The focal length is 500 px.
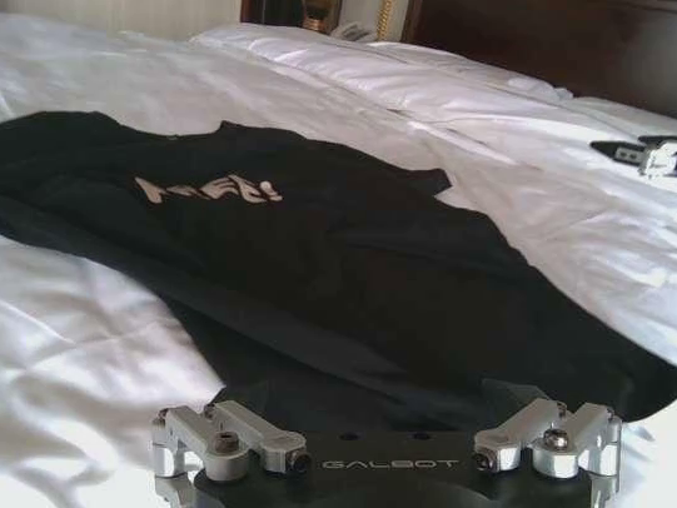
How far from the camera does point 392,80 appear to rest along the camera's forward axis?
121.7cm

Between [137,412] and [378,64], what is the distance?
1179 millimetres

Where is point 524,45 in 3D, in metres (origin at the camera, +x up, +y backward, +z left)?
(0.816, -1.947, -0.732)

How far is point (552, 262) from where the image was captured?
1.946 feet

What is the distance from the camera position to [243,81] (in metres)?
1.030

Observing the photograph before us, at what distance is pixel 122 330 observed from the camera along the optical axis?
32.0 cm

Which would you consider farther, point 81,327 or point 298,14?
point 298,14

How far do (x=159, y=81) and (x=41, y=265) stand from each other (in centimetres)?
69.1

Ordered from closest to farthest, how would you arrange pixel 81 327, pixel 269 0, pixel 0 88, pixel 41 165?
pixel 81 327 < pixel 41 165 < pixel 0 88 < pixel 269 0

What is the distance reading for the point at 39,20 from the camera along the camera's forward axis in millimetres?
1241

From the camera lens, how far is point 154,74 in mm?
996

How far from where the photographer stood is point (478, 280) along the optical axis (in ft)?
1.601

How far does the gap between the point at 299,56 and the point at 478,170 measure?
2.701 ft

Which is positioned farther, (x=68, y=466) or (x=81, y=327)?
(x=81, y=327)

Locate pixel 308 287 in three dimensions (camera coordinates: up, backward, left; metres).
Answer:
(-0.029, -0.425, 0.026)

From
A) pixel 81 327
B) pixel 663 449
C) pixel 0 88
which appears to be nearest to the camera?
pixel 81 327

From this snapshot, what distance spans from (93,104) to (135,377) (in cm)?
59.0

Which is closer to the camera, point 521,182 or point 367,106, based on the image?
point 521,182

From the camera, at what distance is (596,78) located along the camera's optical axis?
176.1cm

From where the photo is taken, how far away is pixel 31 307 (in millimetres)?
322

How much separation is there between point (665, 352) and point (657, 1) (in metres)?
1.569

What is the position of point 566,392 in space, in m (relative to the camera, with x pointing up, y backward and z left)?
(-0.109, -0.379, -0.180)

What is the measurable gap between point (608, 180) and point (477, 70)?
1088 mm
